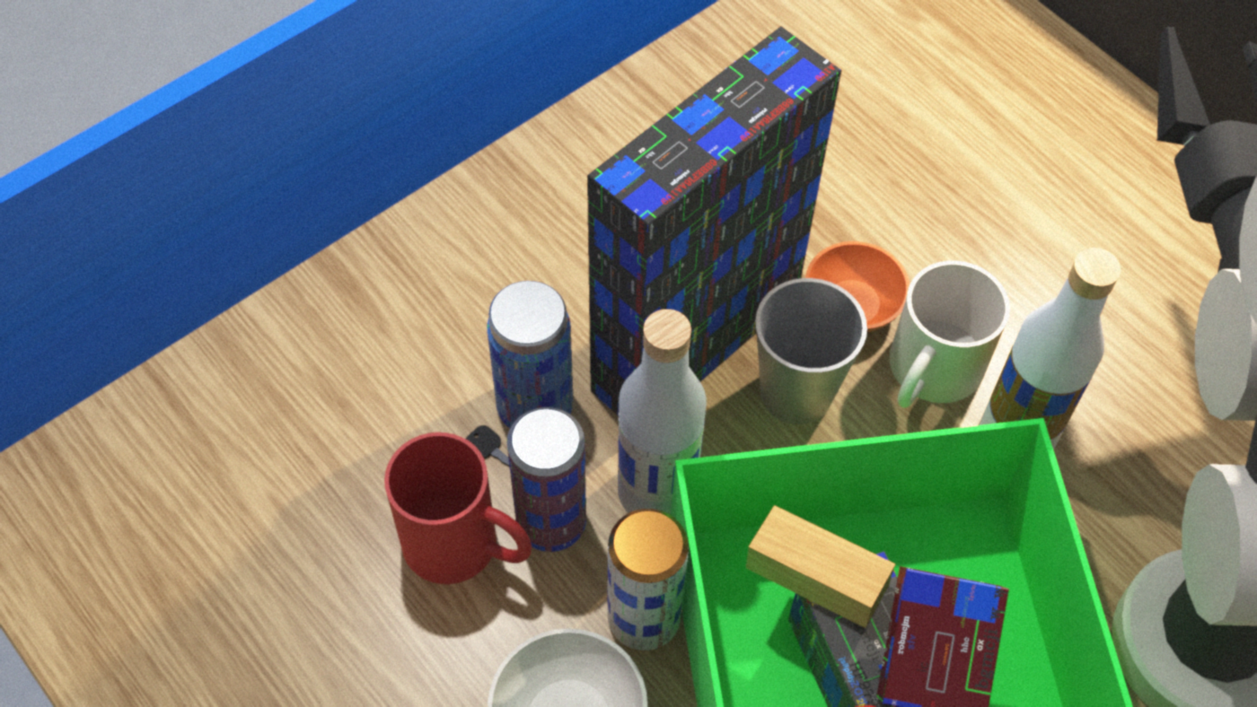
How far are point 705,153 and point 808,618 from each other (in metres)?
0.33

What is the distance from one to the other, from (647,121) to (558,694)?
0.53 metres

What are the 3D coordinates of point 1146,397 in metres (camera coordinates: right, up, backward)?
(0.411, -0.035, -1.239)

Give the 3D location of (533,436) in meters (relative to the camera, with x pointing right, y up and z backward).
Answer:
(-0.064, -0.056, -1.062)

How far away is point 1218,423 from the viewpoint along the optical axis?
4.028 ft

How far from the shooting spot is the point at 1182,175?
109.0 cm

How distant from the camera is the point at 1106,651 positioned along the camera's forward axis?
1.01 m

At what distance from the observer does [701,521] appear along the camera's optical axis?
3.783 feet

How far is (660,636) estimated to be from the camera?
3.618ft

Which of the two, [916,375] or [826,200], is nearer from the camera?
[916,375]

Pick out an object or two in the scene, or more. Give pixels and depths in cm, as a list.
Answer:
- bottle [659,414]: 104.5 cm
- box [942,641]: 100.0 cm

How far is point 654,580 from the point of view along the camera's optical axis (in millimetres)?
1013

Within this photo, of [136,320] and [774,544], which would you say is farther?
[136,320]

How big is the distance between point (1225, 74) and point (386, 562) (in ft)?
2.65

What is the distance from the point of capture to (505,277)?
4.232 ft

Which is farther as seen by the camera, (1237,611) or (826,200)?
(826,200)

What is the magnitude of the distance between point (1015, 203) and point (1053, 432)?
0.26 meters

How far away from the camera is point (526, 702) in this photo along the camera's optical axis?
1098 millimetres
